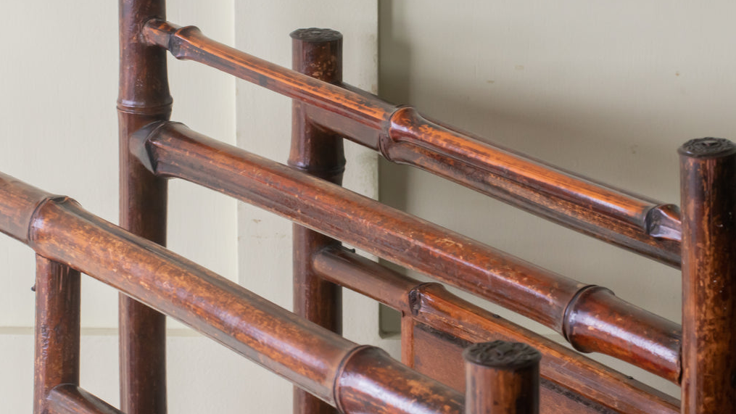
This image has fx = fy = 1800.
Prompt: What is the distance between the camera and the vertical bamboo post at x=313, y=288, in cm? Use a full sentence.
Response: In this image, the depth of the vertical bamboo post at x=313, y=288 is roughly 106.9 centimetres.

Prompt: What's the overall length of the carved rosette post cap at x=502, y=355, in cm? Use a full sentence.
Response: Judging from the image, the carved rosette post cap at x=502, y=355 is about 2.9 centimetres long.

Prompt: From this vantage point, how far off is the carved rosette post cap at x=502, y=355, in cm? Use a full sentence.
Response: The z-distance from the camera to the carved rosette post cap at x=502, y=355 is 68.2 centimetres.

